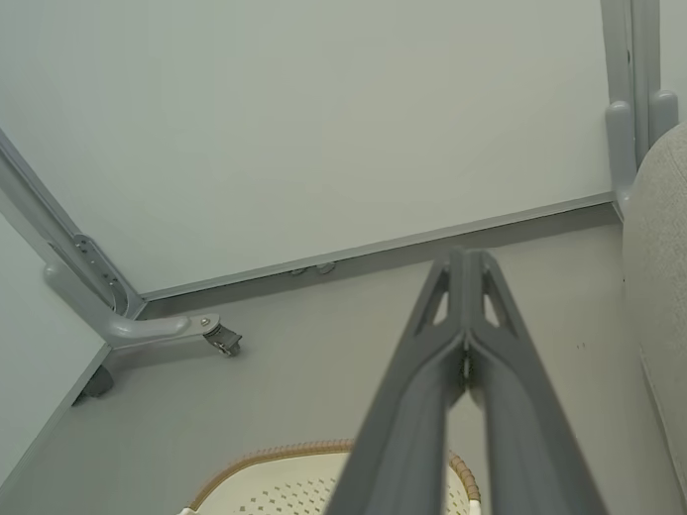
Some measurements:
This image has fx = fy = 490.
State how much farther from the camera the surface at (324, 286) is than the surface at (385, 121). Use cm. Format: JSON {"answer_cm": 24.0}
Let me know the depth of the surface at (142, 103). Use cm. Format: JSON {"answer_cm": 81.1}
What's the depth of the surface at (253, 393) in this frame (cm)? Format: JSON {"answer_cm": 84.1}
Could you tell me how far apart the surface at (356, 289) and the surface at (142, 103) really are (cm)? Format: JSON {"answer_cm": 46.5}
How far back from the lens is the surface at (188, 409) (cm)? Format: JSON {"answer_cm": 87.8}
Find the distance between the surface at (356, 289) and the camera. Use cm. Format: JSON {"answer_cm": 93.7}
